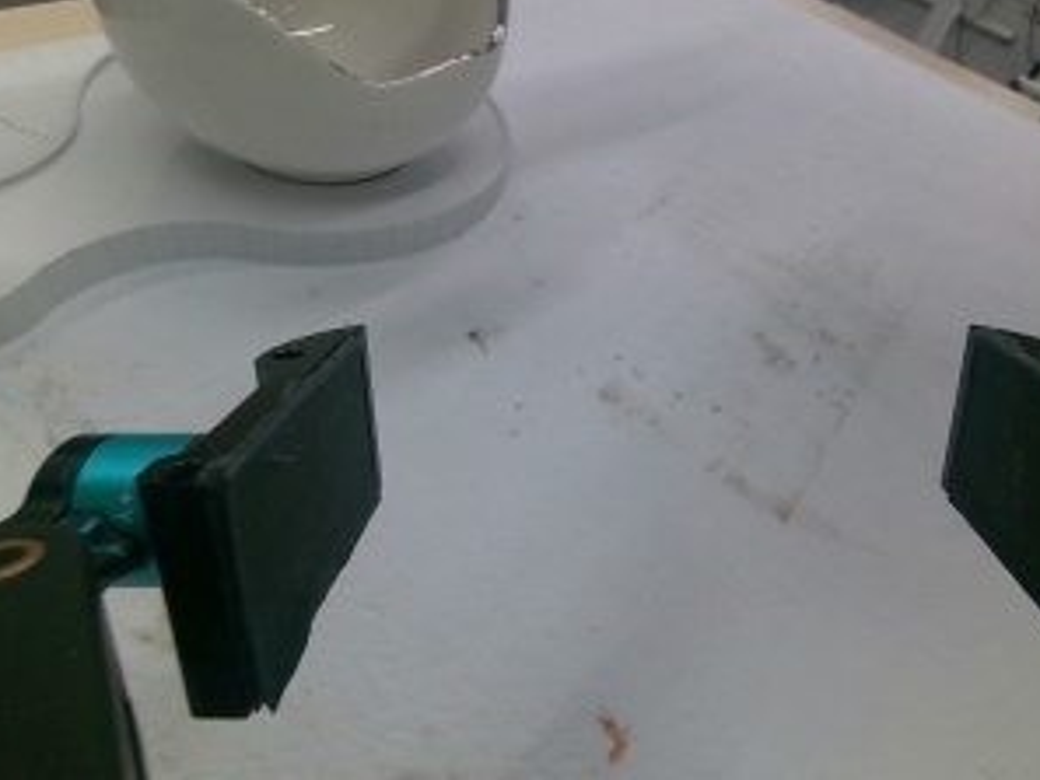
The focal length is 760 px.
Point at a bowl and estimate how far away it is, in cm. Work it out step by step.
Pixel: (299, 57)
Opposite edges: (120, 61), (498, 61)
Span in pixels = 498 − 120 = 378 px
True span ≈ 12.1 cm
Distance = focal length × true span ÷ span in pixels = 760 × 12.1 ÷ 378 = 24.3 cm
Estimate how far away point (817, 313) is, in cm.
32.7
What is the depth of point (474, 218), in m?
0.311
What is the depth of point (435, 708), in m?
0.180
